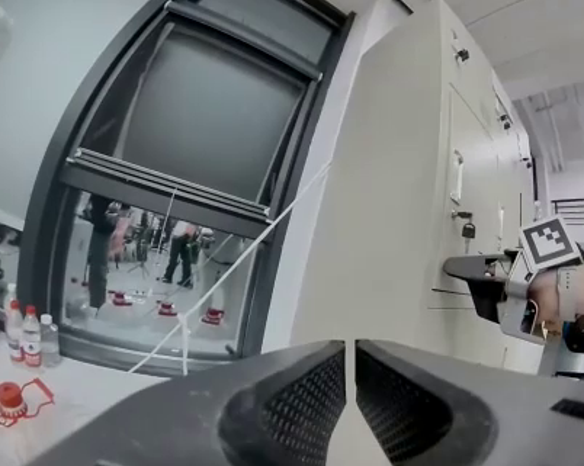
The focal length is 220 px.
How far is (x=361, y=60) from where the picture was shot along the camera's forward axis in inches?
29.54

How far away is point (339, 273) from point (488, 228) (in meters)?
0.391

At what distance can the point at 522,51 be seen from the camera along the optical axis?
32.07 inches

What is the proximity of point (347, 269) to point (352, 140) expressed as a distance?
39.9cm

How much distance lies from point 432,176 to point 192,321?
1.111 m

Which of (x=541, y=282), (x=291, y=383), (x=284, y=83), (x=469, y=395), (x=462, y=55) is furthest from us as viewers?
(x=284, y=83)

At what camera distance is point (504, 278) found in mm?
196

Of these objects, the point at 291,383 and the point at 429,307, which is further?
the point at 429,307

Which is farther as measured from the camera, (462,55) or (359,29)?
(359,29)

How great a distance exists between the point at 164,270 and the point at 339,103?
3.470ft

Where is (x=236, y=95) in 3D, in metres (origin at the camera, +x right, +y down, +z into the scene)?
(-0.297, -0.656, 0.975)

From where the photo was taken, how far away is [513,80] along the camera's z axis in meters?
0.969

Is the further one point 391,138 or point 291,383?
point 391,138

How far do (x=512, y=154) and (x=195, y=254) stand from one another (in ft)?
4.491

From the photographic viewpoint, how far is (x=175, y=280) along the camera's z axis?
38.23 inches

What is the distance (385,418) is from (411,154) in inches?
16.95

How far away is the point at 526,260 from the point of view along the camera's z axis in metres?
0.165

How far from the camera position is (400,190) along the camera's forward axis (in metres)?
0.380

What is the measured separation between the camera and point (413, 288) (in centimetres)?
30.3

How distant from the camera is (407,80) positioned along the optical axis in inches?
17.11

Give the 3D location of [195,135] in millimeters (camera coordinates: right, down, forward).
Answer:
(-443, -421, 932)

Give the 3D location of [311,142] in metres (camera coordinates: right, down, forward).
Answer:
(0.079, -0.419, 0.974)

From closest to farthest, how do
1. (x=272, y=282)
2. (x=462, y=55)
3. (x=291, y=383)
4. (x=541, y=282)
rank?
(x=291, y=383) → (x=541, y=282) → (x=462, y=55) → (x=272, y=282)
